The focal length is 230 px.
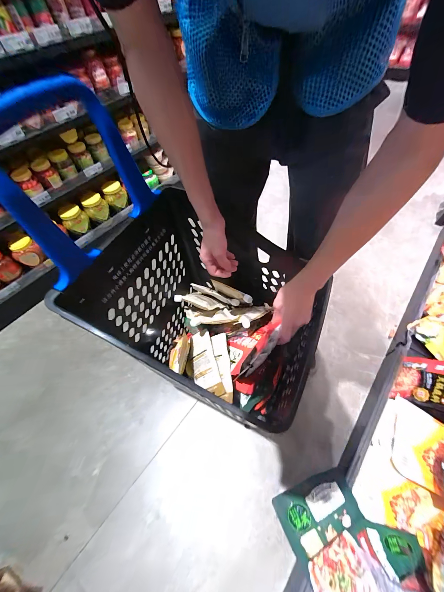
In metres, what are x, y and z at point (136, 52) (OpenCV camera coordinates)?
(-0.110, -0.313, 0.297)

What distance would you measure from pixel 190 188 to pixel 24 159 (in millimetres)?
971

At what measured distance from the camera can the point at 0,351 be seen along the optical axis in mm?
1050

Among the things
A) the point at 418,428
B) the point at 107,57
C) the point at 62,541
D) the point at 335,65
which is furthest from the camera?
the point at 107,57

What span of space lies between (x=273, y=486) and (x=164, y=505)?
0.34 m

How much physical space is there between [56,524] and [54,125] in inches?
57.30

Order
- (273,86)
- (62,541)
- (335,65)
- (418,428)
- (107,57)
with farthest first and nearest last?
1. (107,57)
2. (62,541)
3. (418,428)
4. (273,86)
5. (335,65)

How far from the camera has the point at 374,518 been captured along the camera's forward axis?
20.71 inches

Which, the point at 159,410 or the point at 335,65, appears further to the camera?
the point at 159,410

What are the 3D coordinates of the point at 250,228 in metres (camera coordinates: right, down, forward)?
(0.081, -0.190, 0.653)

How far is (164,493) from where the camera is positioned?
735 mm

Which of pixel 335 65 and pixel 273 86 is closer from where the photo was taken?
pixel 335 65

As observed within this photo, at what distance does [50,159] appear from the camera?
3.306 ft

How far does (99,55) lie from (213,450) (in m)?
1.65

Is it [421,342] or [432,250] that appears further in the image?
[432,250]

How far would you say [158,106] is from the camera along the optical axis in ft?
1.11

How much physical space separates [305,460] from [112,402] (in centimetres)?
71.1

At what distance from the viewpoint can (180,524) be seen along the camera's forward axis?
27.20 inches

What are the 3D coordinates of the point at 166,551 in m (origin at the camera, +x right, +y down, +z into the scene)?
(-0.159, 0.728, 0.659)

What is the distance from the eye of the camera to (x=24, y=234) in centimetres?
106.8

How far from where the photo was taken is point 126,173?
46.6cm

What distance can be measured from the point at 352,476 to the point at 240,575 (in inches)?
16.40

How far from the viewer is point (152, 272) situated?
1.929 ft
